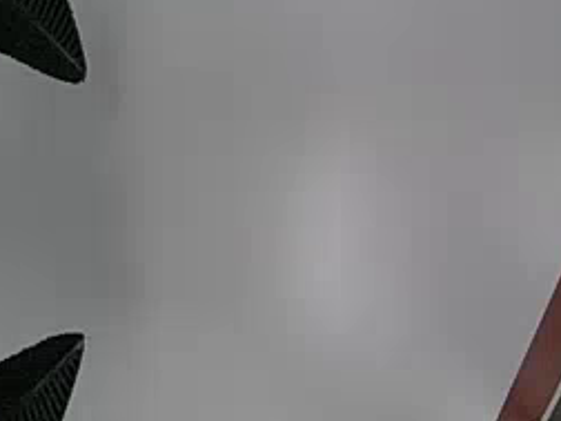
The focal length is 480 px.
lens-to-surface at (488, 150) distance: 15 inches.
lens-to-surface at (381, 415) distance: 19 inches.
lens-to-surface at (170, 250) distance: 11 inches.
